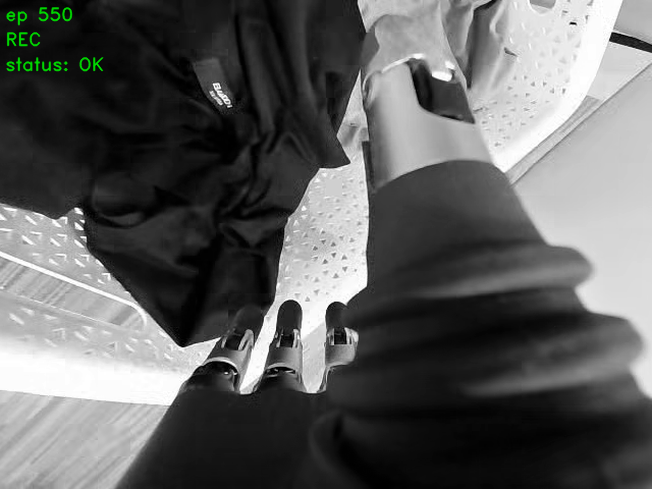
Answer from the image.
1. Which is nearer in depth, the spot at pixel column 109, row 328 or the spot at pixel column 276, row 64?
spot at pixel column 276, row 64
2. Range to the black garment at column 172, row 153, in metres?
0.166
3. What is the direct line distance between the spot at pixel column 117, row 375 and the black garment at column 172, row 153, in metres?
0.127
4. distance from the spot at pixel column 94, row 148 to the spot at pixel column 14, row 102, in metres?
0.033
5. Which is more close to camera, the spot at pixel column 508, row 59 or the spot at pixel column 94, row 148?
spot at pixel column 94, row 148
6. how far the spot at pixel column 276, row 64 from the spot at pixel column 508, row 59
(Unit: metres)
0.182
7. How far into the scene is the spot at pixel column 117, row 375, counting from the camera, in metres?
0.171
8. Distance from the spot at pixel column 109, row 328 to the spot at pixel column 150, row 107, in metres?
0.128
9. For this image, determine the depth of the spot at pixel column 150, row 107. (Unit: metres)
0.154
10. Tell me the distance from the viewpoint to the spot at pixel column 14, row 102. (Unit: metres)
0.130
